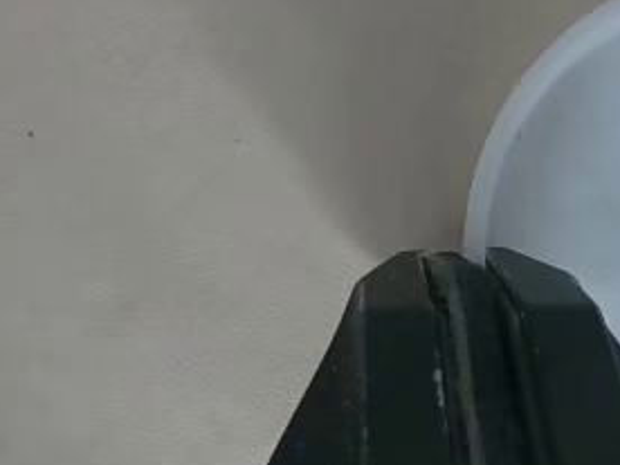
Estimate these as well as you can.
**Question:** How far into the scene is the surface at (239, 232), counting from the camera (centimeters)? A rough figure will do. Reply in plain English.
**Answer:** From where the picture was taken, the surface at (239, 232) is about 11 cm away.

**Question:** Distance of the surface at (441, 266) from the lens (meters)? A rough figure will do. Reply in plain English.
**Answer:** From the lens, the surface at (441, 266) is about 0.08 m away.

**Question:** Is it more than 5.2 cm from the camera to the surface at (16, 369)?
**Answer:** yes

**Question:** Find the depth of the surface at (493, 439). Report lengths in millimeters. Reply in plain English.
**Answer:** In camera coordinates, the surface at (493, 439) has a depth of 64 mm.

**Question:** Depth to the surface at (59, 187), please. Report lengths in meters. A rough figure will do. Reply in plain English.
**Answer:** The distance between the lens and the surface at (59, 187) is 0.12 m.

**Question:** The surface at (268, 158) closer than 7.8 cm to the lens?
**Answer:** no

